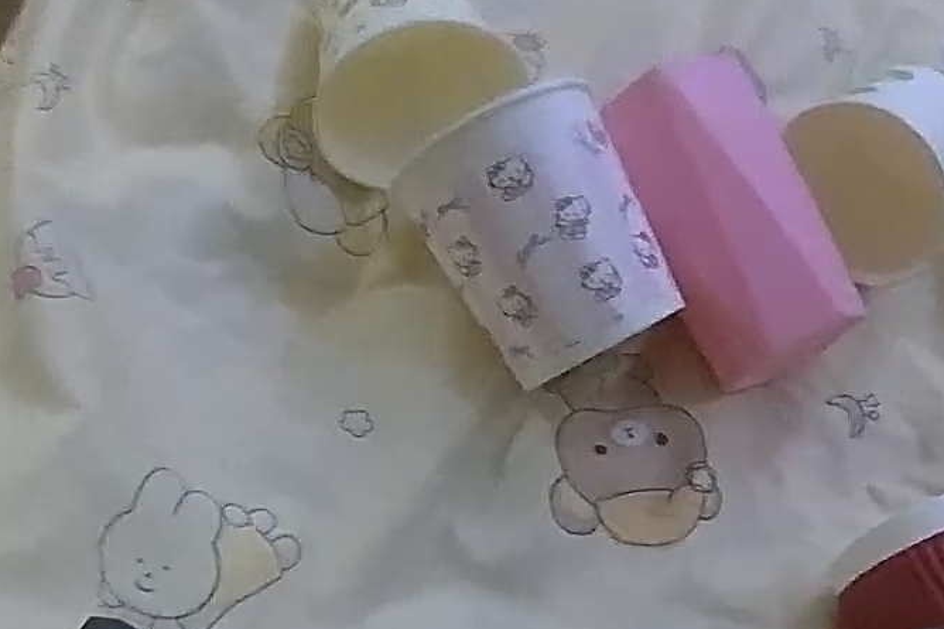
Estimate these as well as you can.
**Question:** Which horizontal direction must the white cup @ <881, 153> itself travel to be centred in the picture?
**Answer:** left

**Question:** Is the width of the kitten-print cup @ <527, 211> over 12 centimetres? Yes or no?
**Answer:** no

**Question:** The white cup @ <881, 153> won't move. To reach it, does the pink cup @ <755, 262> go up or down in the image?
**Answer:** up

